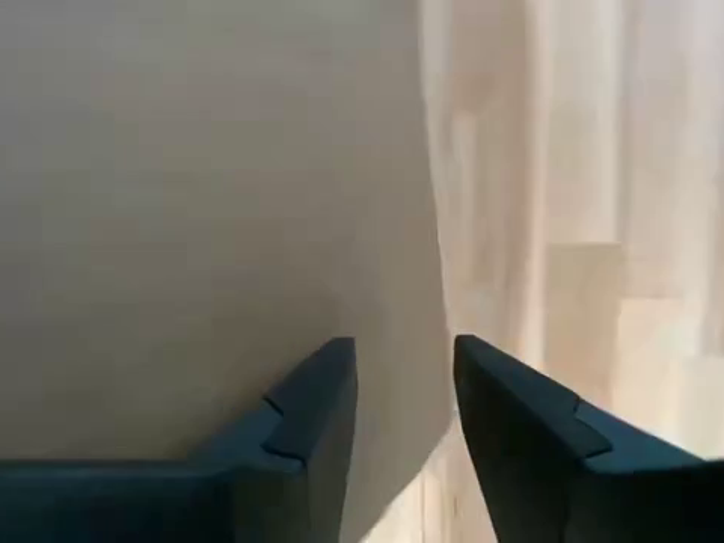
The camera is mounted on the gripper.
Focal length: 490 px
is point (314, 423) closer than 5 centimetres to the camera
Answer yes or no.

no

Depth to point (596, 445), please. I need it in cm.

It's roughly 6.0 centimetres from the lens.

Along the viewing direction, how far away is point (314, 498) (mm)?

Approximately 66 millimetres.

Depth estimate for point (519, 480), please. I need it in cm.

Its depth is about 7.3 centimetres.

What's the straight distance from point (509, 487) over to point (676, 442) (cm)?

Somewhere around 30.3 centimetres.

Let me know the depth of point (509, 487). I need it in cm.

The depth is 7.7 centimetres.

